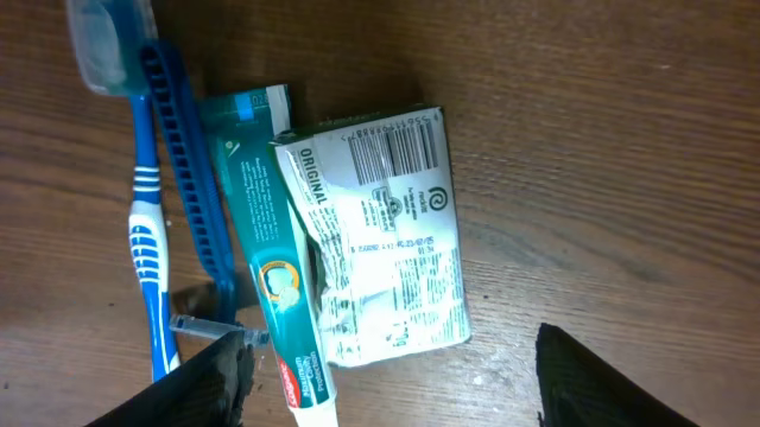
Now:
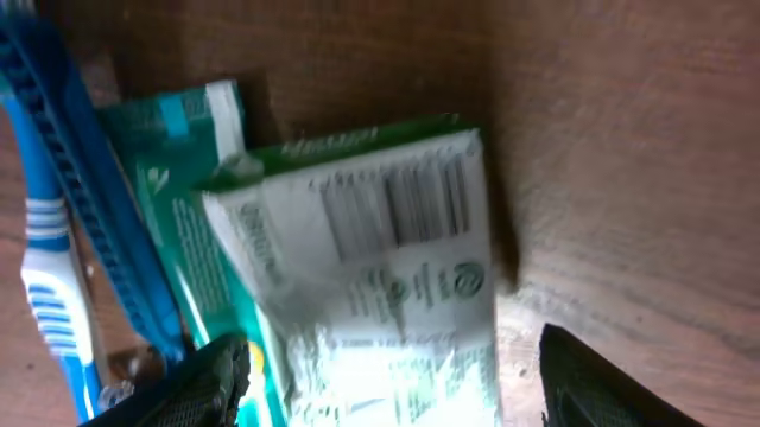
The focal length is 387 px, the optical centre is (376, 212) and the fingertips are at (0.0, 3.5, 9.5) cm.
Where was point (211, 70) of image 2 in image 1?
[268, 78]
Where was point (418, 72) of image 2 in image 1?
[405, 79]
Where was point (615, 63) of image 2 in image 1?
[528, 72]
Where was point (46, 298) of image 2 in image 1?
[143, 237]
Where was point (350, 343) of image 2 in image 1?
[364, 248]
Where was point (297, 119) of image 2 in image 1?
[323, 109]
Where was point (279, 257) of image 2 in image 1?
[322, 183]
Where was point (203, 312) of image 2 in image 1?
[257, 243]
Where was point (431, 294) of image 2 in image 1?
[415, 209]
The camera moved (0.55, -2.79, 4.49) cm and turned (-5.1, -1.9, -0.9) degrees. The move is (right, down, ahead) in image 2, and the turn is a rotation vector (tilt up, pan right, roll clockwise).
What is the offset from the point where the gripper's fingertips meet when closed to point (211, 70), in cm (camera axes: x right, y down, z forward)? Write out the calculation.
Same point in image 1: (268, 78)
Lens distortion: small
With the camera's turn undone = (268, 78) rotated by (5.1, 1.9, 0.9) degrees = (281, 38)
Disparity in x = 281 - 211 = 70 px
Pixels from centre = 281 - 376 = -95 px
Depth = (focal length * move right - pixels from centre * move ahead) / disparity = (387 * 0.55 - (-95) * 4.49) / 70 = (212.85 - (-426.55)) / 70 = 639.4 / 70 = 9.1 cm
Right of the camera = (x - centre x) * depth / focal length = (211 - 376) * 9.1 / 387 = -3.9 cm
Down from the camera = (y - centre y) * depth / focal length = (70 - 212) * 9.1 / 387 = -3.3 cm
Offset = (right, down, depth) - fingertips = (-3.9, -3.3, 9.1) - (0.0, 3.5, 9.5) = (-3.9, -6.8, -0.4) cm
If I closed now, would that point be between the fingertips? no
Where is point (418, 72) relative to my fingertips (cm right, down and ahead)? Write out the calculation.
Same point in image 1: (405, 79)
Lens distortion: small
With the camera's turn undone = (405, 79) rotated by (5.1, 1.9, 0.9) degrees = (422, 39)
Disparity in y = 39 - 72 = -33 px
Pixels from centre = 39 - 212 = -173 px
Depth = (focal length * move down - pixels from centre * move ahead) / disparity = (387 * (-2.79) - (-173) * 4.49) / (-33) = (-1079.73 - (-776.77)) / (-33) = -302.96 / (-33) = 9.2 cm
Right of the camera = (x - centre x) * depth / focal length = (418 - 376) * 9.2 / 387 = 1.0 cm
Down from the camera = (y - centre y) * depth / focal length = (72 - 212) * 9.2 / 387 = -3.3 cm
Offset = (right, down, depth) - fingertips = (1.0, -3.3, 9.2) - (0.0, 3.5, 9.5) = (1.0, -6.8, -0.3) cm
If I closed now, would that point be between the fingertips? no
